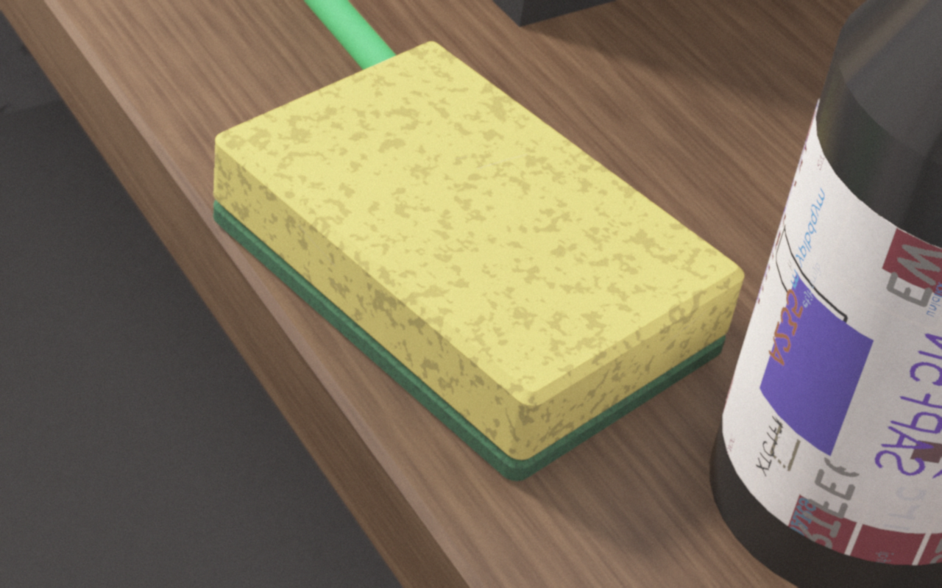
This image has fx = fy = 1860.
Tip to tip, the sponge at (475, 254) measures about 110 mm.
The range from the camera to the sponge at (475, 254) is 411 mm.
